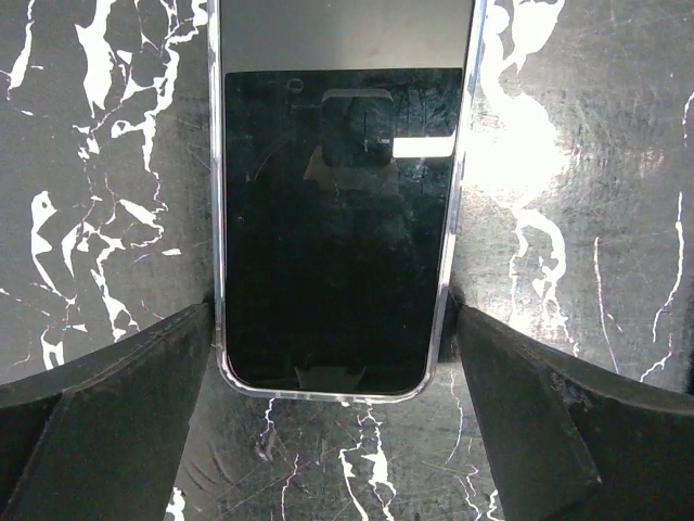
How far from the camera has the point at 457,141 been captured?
12.5 centimetres

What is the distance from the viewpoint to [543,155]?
0.133 metres

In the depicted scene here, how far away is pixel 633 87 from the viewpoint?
0.127 metres

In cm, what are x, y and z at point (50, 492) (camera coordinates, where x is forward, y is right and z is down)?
(6.8, -4.7, 3.7)

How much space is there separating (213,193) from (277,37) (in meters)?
0.049

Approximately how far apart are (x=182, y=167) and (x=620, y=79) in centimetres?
13.7

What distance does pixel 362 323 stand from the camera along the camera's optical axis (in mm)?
141

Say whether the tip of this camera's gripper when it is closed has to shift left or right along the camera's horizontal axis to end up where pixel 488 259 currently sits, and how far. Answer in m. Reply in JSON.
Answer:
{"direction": "right", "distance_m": 0.052}

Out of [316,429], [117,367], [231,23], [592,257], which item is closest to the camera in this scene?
[117,367]

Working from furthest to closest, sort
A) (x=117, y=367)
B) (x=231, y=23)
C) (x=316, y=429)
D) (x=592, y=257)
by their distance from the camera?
(x=316, y=429), (x=592, y=257), (x=231, y=23), (x=117, y=367)

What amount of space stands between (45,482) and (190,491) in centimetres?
12.3

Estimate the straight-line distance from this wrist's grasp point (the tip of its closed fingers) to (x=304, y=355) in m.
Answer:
0.017

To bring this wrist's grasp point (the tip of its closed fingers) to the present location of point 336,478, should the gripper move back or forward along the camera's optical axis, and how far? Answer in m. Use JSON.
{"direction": "forward", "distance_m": 0.021}

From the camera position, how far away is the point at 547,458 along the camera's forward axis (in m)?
0.086

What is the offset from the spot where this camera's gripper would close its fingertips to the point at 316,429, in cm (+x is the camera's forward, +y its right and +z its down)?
(1.4, -0.7, 4.5)

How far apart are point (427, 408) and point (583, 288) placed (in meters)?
0.070

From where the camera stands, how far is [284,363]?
0.478 feet

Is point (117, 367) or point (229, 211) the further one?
point (229, 211)

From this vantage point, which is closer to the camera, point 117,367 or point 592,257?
point 117,367

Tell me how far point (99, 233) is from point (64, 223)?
0.039 feet

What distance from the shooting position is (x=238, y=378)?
14.8 cm

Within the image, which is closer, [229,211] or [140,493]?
[140,493]

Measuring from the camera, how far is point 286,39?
0.121 meters

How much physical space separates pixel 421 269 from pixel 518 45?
73 millimetres

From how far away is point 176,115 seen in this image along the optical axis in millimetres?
130

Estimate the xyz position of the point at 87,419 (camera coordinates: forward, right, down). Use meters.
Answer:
(0.075, -0.045, 0.028)

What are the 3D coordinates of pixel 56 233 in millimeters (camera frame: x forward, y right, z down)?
(142, -95, -10)
